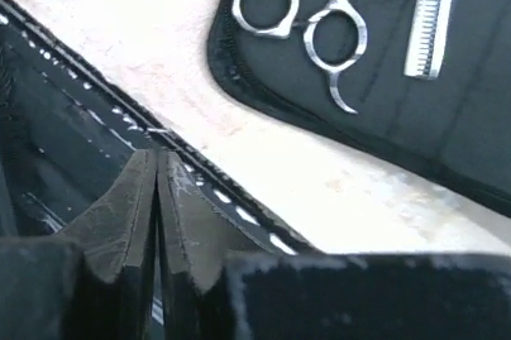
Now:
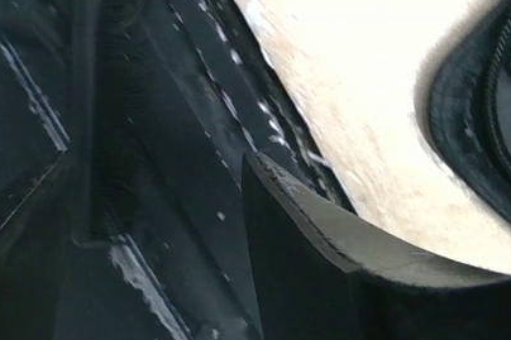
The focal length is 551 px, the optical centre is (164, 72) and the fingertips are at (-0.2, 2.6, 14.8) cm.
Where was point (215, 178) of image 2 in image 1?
[104, 167]
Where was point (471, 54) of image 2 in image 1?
[218, 30]
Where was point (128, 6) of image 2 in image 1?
[4, 84]
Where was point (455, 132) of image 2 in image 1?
[232, 81]
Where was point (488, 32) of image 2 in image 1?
[222, 12]
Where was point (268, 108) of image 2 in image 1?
[120, 109]
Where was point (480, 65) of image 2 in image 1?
[225, 34]
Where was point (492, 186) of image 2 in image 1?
[273, 106]
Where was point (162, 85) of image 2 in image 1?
[49, 122]
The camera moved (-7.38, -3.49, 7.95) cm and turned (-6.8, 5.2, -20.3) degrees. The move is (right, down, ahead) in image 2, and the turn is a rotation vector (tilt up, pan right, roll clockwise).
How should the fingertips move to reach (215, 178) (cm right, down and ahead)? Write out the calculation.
Same point in image 1: (104, 167)
Lens distortion: small
Corrected for the turn = (104, 167) rotated by (6.8, -5.2, 20.3) degrees = (37, 67)
Parallax in x = 37 - 215 = -178 px
Pixels from centre = 37 - 164 = -127 px
Depth = (focal length · move right - pixels from centre · move ahead) / parallax = (551 · (-7.38) - (-127) · 7.95) / (-178) = (-4066.38 - (-1009.65)) / (-178) = -3056.73 / (-178) = 17.2 cm
Right of the camera = (x - centre x) · depth / focal length = (215 - 164) · 17.2 / 551 = 1.6 cm
Down from the camera = (y - centre y) · depth / focal length = (178 - 72) · 17.2 / 551 = 3.3 cm
Offset = (right, down, depth) - fingertips = (1.6, 3.3, 17.2) - (-0.2, 2.6, 14.8) = (1.8, 0.7, 2.4) cm
Between the fingers? no
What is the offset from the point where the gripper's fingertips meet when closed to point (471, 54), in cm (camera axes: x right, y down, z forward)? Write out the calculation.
Same point in image 1: (218, 30)
Lens distortion: small
Corrected for the turn = (218, 30) rotated by (6.8, -5.2, 20.3) degrees = (192, -22)
Parallax in x = 192 - 471 = -279 px
Pixels from centre = 192 - 164 = 28 px
Depth = (focal length · move right - pixels from centre · move ahead) / parallax = (551 · (-7.38) - 28 · 7.95) / (-279) = (-4066.38 - 222.6) / (-279) = -4288.98 / (-279) = 15.4 cm
Right of the camera = (x - centre x) · depth / focal length = (471 - 164) · 15.4 / 551 = 8.6 cm
Down from the camera = (y - centre y) · depth / focal length = (54 - 72) · 15.4 / 551 = -0.5 cm
Offset = (right, down, depth) - fingertips = (8.6, -0.5, 15.4) - (-0.2, 2.6, 14.8) = (8.8, -3.1, 0.6) cm
Between the fingers? no
